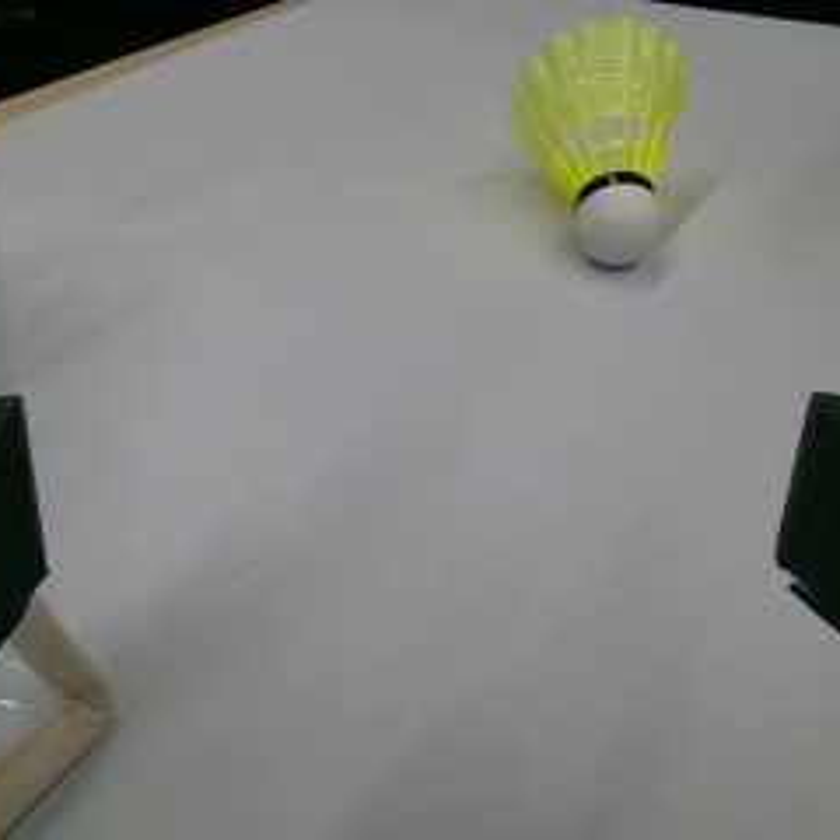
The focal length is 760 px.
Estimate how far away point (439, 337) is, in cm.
23.4
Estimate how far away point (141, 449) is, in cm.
20.3
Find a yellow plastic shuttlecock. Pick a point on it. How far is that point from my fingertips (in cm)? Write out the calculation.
Where the fingertips would meet: pixel (425, 434), depth ≈ 11.2 cm
Yellow plastic shuttlecock: pixel (600, 82), depth ≈ 26.0 cm
Ahead = object depth − fingertip depth = 26.0 − 11.2 = 14.8 cm
Right of the fingertips ≈ 7.3 cm
Down from the fingertips ≈ -11.8 cm
Straight-line distance = √(ahead² + right² + down²) = √(14.8² + 7.3² + (-11.8)²) = 20.3 cm
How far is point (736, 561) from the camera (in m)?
0.168
